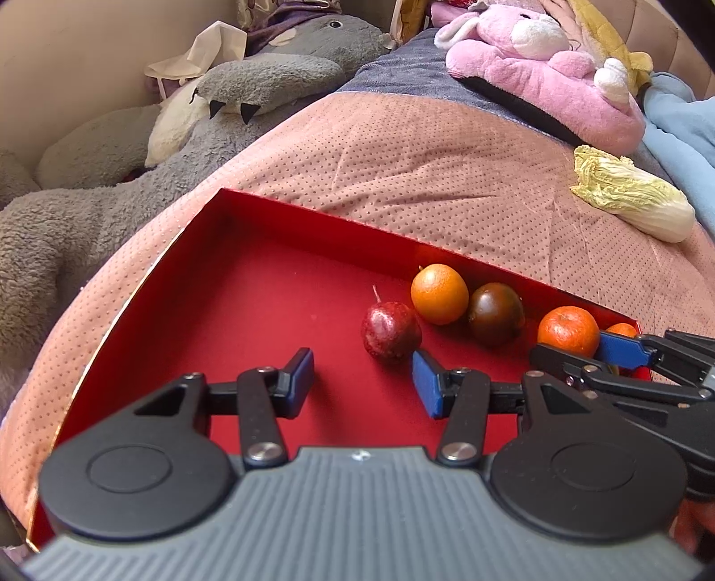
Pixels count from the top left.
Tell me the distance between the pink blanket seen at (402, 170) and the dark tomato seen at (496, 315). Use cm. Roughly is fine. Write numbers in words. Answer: Seventeen centimetres.
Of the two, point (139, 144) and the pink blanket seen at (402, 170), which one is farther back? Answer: Point (139, 144).
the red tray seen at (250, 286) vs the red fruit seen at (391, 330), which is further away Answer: The red tray.
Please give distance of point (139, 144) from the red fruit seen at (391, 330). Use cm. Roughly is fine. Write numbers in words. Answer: Eighty-three centimetres.
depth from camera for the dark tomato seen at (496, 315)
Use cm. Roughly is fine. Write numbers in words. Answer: Eighteen centimetres.
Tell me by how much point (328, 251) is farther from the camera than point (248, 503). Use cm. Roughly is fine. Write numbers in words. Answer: Seventeen centimetres.
